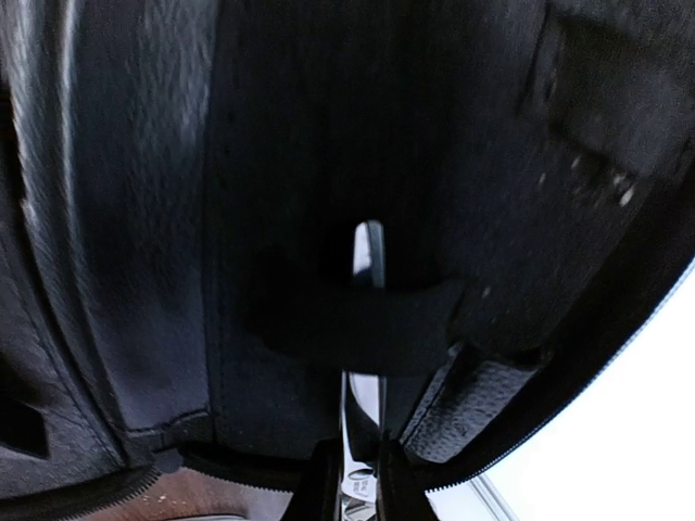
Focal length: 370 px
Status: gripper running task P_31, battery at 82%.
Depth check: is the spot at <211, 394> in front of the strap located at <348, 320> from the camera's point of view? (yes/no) No
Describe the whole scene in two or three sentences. The inside of an open black fabric bag or case with a zippered edge fills most of the view. A shiny, slender metal object is tucked under a black band in the middle, with dark gripper fingers at the bottom. A bright white area shows at the lower right, and a brownish surface is visible at the lower left.
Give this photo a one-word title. Bag
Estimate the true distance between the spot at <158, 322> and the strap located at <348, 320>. Best guess: 1.4 in.
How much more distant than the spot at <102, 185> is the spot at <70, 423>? That's about 0.9 in.
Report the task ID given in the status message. Task P_31
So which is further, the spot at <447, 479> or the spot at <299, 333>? the spot at <447, 479>
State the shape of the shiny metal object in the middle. It is long and narrow with a rounded upper end.
